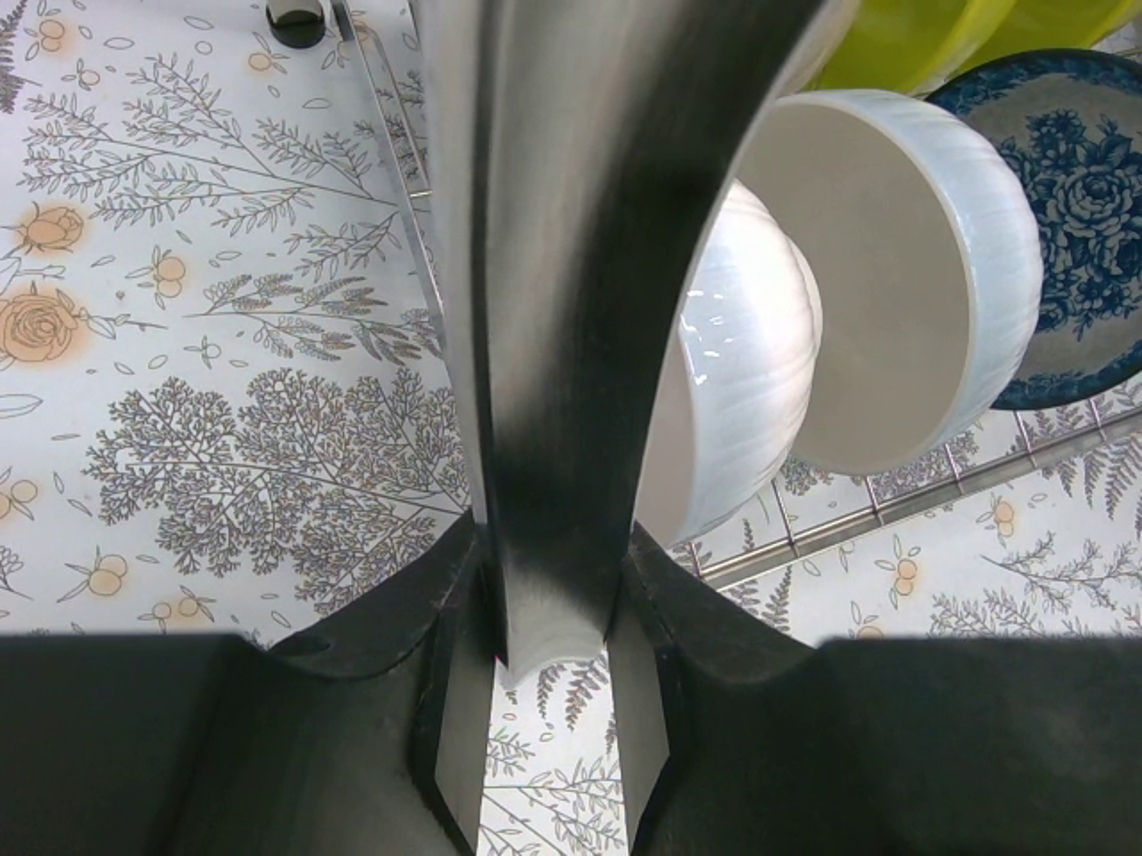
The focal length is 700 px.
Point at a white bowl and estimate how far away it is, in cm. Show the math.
Position in the image: (902, 205)
Edge pixels: (865, 92), (936, 447)
Span in the image = sqrt((936 - 865)**2 + (447 - 92)**2) = 362 px
Physical span ~ 9.6 cm
Distance from the camera = focal length * physical span / span in the image = 700 * 9.6 / 362 = 18.6 cm
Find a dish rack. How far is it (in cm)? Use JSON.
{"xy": [1037, 450], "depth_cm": 33.9}
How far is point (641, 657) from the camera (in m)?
0.077
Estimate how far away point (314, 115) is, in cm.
29.3
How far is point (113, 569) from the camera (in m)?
0.253
